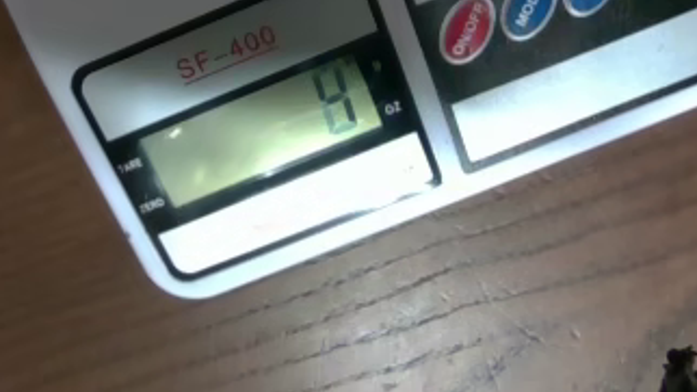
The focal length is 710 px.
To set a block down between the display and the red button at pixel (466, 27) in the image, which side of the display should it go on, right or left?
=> right
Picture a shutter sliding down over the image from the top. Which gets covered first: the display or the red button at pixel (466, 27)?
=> the red button
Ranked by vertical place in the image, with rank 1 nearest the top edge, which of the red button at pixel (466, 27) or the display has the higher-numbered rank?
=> the display
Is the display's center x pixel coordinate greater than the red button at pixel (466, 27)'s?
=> no
